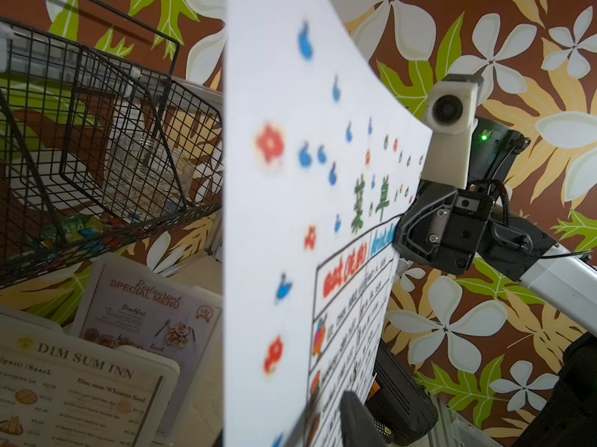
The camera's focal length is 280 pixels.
Operator: By how much, and which way, is the Dim Sum menu near <50, 415> off to the side of the gripper?
Robot: Just about 227 mm to the left.
Operator: What's the lateral misalignment of the Special menu near <148, 312> relative to the jaws?
Robot: 191 mm to the left.
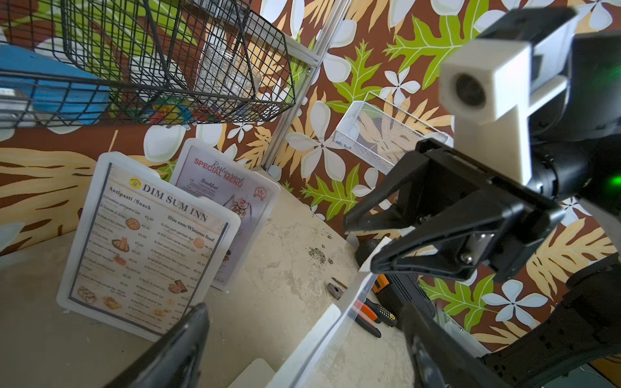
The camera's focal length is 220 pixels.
Operator: By how much, and which way, is the DIM SUM INN menu off to the side of the gripper?
Robot: Just about 199 mm to the left.
Operator: What's the lateral misalignment of the SPECIAL MENU sheet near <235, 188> relative to the jaws?
Robot: 122 mm to the left.
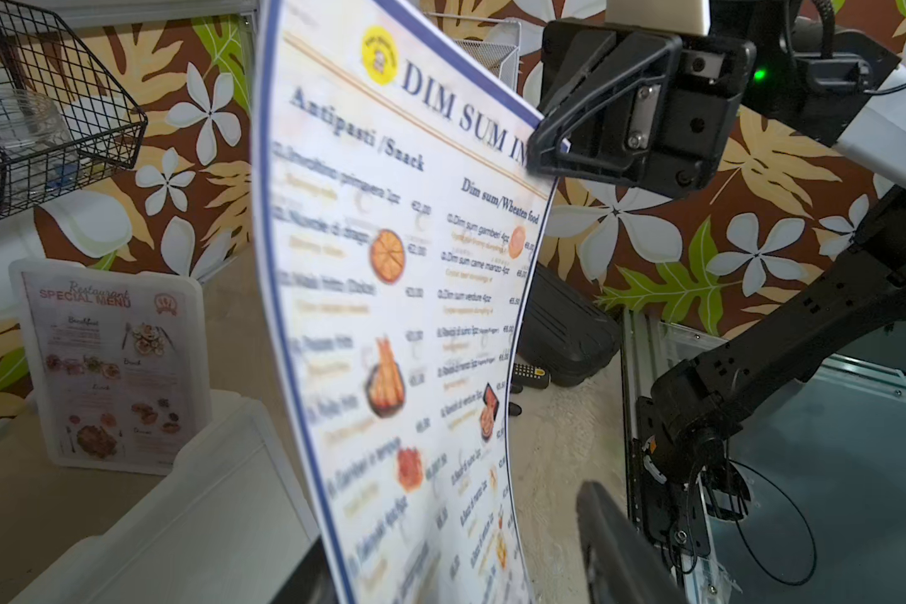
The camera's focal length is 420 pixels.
Operator: By how much, and which way, is the white narrow rack near <172, 514> off to the side of the gripper?
Robot: Just about 194 mm to the left.
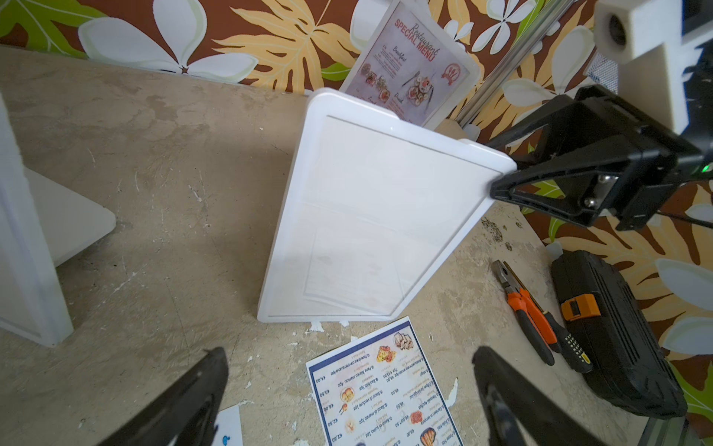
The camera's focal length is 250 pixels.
Operator: By how much, and which way, is the pinkish SPECIAL MENU near <408, 65> off to the side of the gripper?
Robot: Just about 75 mm to the right.
